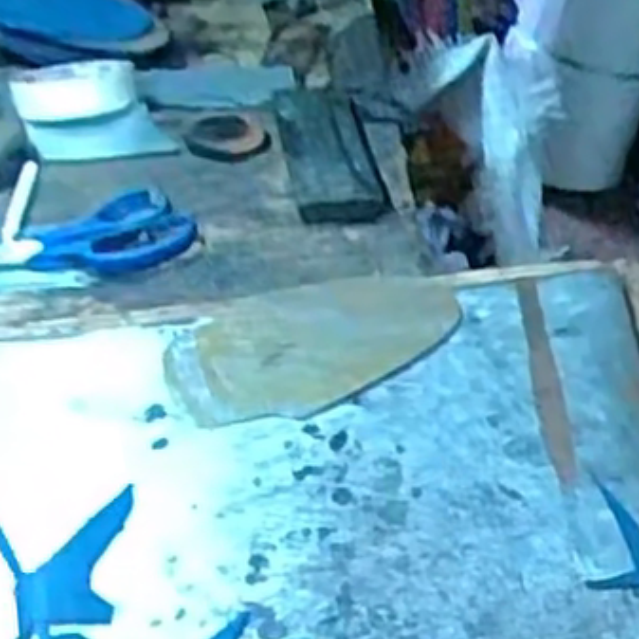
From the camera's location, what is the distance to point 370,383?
22.66 inches

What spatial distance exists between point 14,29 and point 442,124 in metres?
0.50

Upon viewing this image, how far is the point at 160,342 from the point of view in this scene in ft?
2.03

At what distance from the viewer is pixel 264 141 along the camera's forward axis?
827 millimetres

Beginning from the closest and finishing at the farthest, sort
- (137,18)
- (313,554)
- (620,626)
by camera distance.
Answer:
(620,626)
(313,554)
(137,18)

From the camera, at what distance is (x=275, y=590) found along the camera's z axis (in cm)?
49.0

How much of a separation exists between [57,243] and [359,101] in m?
0.26

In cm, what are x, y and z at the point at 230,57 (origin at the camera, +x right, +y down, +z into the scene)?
(-6.7, -20.0, 96.9)

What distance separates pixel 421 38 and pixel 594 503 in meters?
0.78

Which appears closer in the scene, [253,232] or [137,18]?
[253,232]

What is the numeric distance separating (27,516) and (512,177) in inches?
29.12

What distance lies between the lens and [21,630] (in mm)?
486

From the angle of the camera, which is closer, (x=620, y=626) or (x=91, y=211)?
(x=620, y=626)

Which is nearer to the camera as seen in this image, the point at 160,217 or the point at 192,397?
the point at 192,397

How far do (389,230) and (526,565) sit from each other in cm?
29.9

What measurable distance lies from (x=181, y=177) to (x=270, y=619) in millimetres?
384

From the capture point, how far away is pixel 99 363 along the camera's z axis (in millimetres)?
619

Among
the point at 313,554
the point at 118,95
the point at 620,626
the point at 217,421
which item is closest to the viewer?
the point at 620,626

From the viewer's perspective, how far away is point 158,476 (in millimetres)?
548

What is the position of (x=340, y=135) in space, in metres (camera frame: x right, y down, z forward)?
(0.015, -0.121, 0.820)

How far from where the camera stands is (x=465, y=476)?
0.52 m

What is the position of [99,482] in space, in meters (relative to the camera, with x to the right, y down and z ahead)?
(-0.098, 0.074, 0.552)

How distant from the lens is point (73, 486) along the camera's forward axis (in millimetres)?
551
